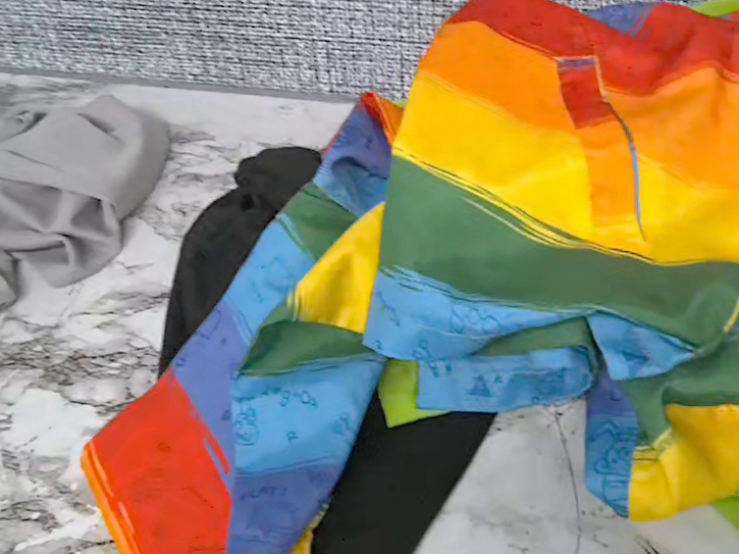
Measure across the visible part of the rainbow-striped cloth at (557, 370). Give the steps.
Physical size ≈ 26.7 cm
Edge pixels: (315, 179), (718, 497)
Size in pixels = √((718 − 315)² + (497 − 179)²) = 513 px
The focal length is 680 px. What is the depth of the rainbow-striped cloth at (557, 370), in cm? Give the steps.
Distance = focal length × physical size ÷ size in pixels = 680 × 26.7 ÷ 513 = 35.4 cm
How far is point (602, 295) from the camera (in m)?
0.315
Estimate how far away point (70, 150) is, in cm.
51.4
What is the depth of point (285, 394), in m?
0.361
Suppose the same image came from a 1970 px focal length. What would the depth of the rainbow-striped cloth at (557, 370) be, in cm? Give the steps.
Distance = focal length × physical size ÷ size in pixels = 1970 × 26.7 ÷ 513 = 102.5 cm
